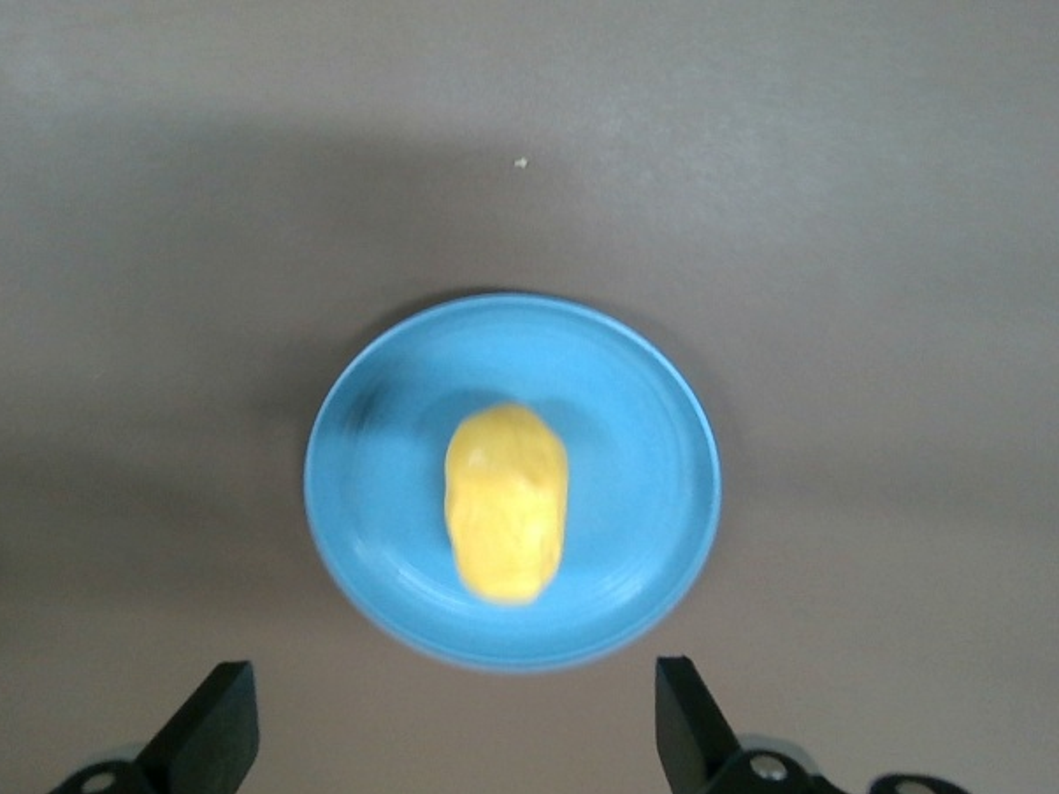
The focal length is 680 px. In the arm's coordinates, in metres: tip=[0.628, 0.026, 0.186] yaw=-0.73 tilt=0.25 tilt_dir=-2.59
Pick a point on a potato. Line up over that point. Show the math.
Potato: pixel (508, 499)
Spot straight below the gripper: (494, 457)
Gap right in the picture ≈ 0.006 m
Gap up in the picture ≈ -0.016 m
Picture right, in the arm's axes = (cos(yaw), sin(yaw)) = (cos(-0.73), sin(-0.73)) = (0.745, -0.667)
Picture up, in the arm's axes = (-sin(yaw), cos(yaw)) = (0.667, 0.745)
Move = gap right * picture right + gap up * picture up = 0.006 * (0.745, -0.667) + (-0.016) * (0.667, 0.745) = (-0.006, -0.016) m
New position = tip + move = (0.628, 0.026) + (-0.006, -0.016) = (0.622, 0.010) m
Length of the move = sqrt((-0.006)^2 + (-0.016)^2) = 0.017 m
Lined up to begin with (within 0.02 m)? 0.017 < 0.02, so yes
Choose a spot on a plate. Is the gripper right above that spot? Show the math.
Plate: pixel (636, 475)
Spot straight below the gripper: (494, 457)
Gap right in the picture ≈ 0.067 m
Gap up in the picture ≈ -0.025 m
Picture right, in the arm's axes = (cos(yaw), sin(yaw)) = (cos(-0.73), sin(-0.73)) = (0.745, -0.667)
Picture up, in the arm's axes = (-sin(yaw), cos(yaw)) = (0.667, 0.745)
Move = gap right * picture right + gap up * picture up = 0.067 * (0.745, -0.667) + (-0.025) * (0.667, 0.745) = (0.033, -0.063) m
New position = tip + move = (0.628, 0.026) + (0.033, -0.063) = (0.661, -0.037) m
Length of the move = sqrt(0.033^2 + (-0.063)^2) = 0.071 m
Lined up (within 0.02 m)? 0.071 >= 0.02, so no
